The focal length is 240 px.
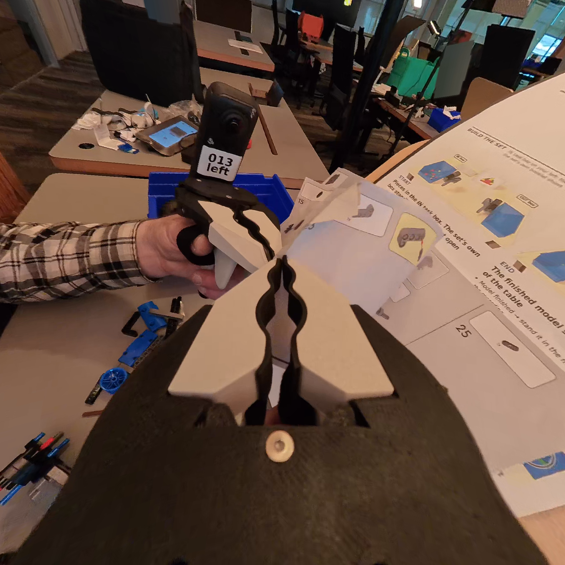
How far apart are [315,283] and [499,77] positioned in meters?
2.037

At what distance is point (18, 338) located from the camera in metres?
0.344

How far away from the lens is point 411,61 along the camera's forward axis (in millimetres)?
2248

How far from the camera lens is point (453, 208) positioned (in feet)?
0.735

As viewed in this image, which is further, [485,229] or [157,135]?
[157,135]

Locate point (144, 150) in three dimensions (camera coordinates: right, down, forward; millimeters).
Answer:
(-389, -372, 668)

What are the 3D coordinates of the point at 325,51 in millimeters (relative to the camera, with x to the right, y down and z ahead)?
(663, -3548, 3648)

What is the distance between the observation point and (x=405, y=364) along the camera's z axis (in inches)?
2.82

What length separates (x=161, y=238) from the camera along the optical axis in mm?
250

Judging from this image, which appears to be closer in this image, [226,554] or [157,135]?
[226,554]

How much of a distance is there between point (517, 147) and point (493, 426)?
0.242 metres

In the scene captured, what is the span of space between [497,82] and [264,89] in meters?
1.309

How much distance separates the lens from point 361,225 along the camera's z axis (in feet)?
0.482

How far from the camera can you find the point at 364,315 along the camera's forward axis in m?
0.090

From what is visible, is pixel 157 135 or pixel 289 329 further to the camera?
pixel 157 135

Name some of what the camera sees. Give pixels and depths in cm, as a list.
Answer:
- grey table [61,351]: 34.4 cm
- blue wheel [113,379]: 32.2 cm
- large printed sheet [504,244]: 19.5 cm
- blue bin [269,192]: 61.1 cm
- plaid sleeve [61,257]: 30.2 cm

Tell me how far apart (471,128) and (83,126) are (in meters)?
0.928

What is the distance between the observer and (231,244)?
0.165 m
